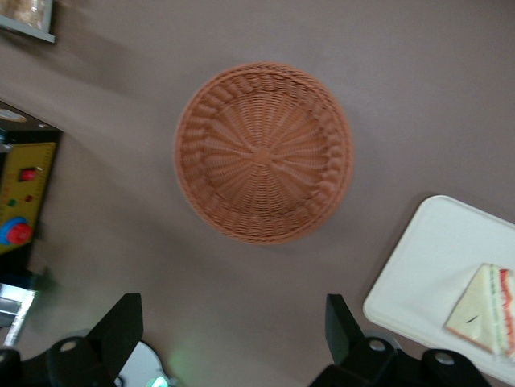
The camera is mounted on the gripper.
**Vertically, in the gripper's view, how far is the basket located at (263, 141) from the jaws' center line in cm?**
8.5 up

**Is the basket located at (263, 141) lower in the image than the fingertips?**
no

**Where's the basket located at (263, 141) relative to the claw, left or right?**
right

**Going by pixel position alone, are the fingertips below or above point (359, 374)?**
above

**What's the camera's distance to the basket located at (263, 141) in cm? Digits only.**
53.9

